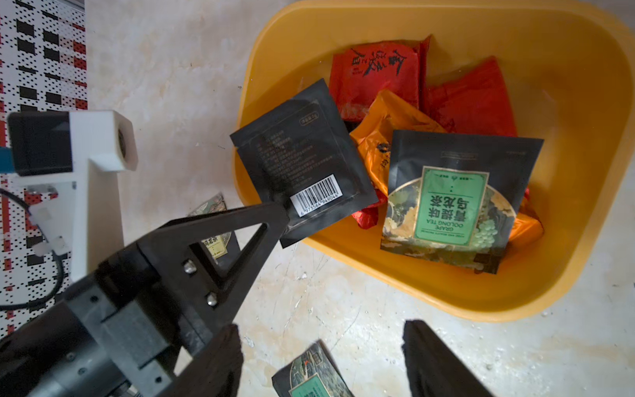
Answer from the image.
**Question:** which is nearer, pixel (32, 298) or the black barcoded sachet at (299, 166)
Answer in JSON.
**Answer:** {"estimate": "black barcoded sachet at (299, 166)"}

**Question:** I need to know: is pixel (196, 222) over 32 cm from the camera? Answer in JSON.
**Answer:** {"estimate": false}

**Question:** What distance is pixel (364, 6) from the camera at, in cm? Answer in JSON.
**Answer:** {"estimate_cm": 17.8}

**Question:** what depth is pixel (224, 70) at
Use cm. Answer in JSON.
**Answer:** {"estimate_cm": 33.3}

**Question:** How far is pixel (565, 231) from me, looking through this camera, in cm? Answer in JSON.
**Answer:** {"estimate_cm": 14.5}

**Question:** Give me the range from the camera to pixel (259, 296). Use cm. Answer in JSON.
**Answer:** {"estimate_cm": 31.2}

